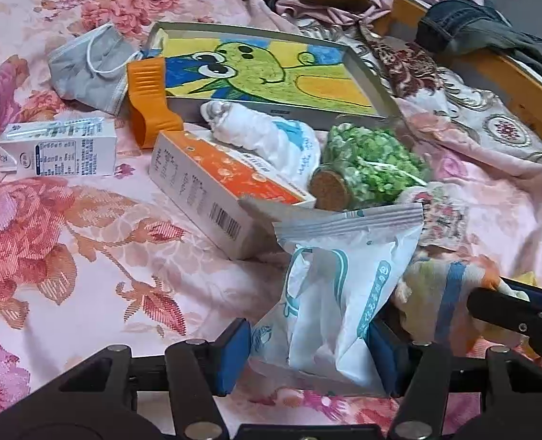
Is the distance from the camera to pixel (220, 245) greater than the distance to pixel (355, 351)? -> yep
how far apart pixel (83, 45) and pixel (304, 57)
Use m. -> 0.372
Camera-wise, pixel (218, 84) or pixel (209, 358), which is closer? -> pixel (209, 358)
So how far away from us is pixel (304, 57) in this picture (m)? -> 0.572
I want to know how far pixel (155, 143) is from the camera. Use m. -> 0.290
